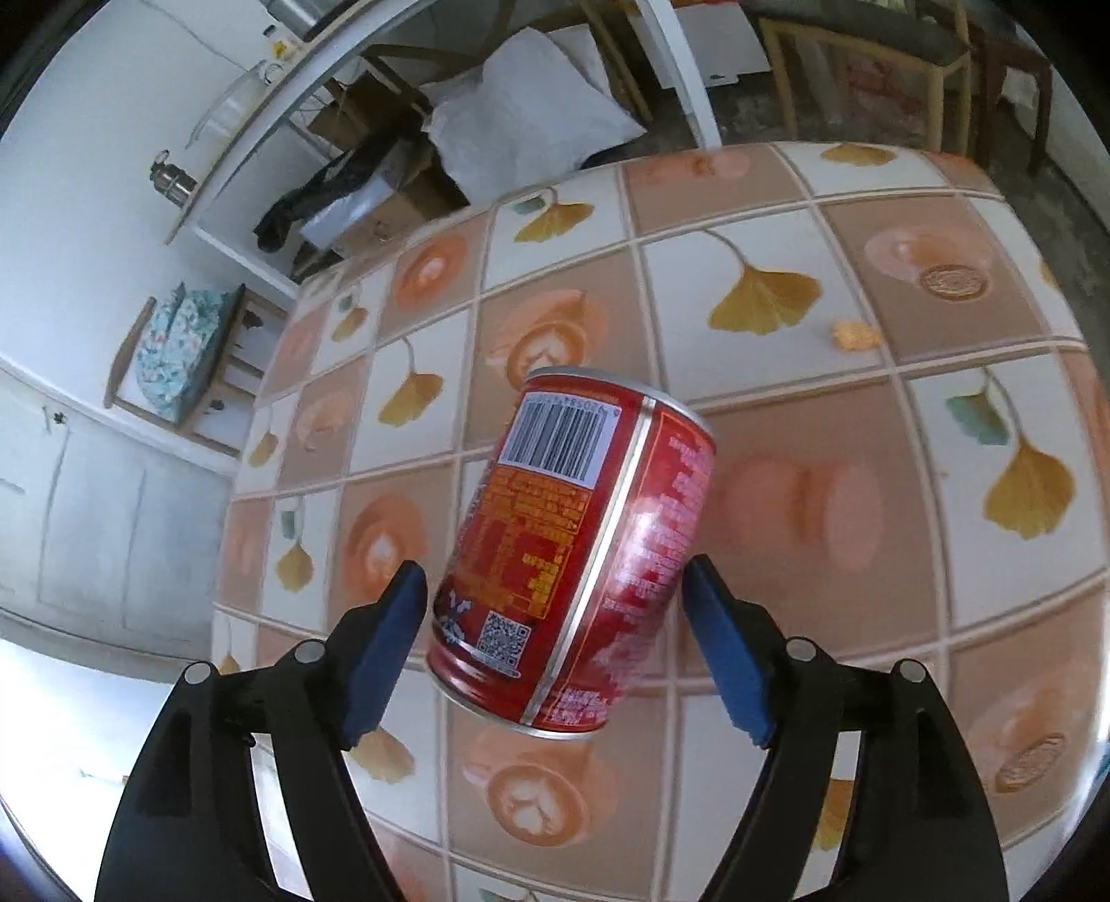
Of the two, the red drink can seen at (576,549) and the small orange scrap seen at (857,335), the one nearest the camera is the red drink can.
The real-world width of the red drink can seen at (576,549) is close to 0.055 metres.
The tiled tablecloth seen at (868,486) lies at roughly 0.110 metres from the camera.
